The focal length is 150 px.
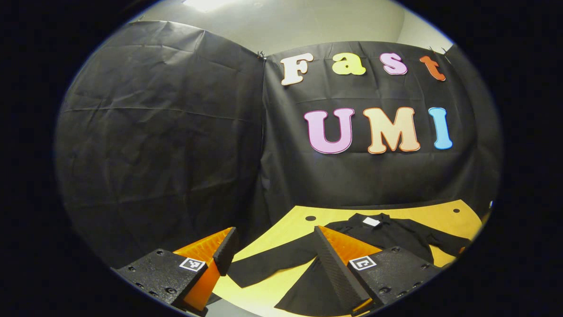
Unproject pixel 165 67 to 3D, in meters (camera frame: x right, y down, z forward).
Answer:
(-0.492, -0.440, 0.377)

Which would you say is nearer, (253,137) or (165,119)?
(165,119)

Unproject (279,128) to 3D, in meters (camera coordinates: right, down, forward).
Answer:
(-0.012, -0.232, 1.010)

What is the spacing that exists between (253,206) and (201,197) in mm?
413

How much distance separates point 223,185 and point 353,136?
2.492 feet

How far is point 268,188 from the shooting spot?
1023 mm

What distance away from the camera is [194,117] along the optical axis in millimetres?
564

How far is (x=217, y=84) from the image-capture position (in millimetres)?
670

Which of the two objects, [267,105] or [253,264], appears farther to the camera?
[267,105]

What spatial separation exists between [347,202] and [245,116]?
85.7 cm

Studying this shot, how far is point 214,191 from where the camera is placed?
63.5 cm

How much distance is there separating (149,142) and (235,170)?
483 millimetres

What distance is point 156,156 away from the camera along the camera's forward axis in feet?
1.314

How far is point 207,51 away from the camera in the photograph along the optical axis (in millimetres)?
558

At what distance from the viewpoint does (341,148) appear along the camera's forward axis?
80.7 centimetres

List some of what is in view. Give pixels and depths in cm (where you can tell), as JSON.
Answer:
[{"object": "garment", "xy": [392, 234]}, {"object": "small white tag", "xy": [371, 221], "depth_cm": 51.0}]

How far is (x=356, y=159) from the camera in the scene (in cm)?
77.1

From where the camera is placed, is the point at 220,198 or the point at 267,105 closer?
the point at 220,198
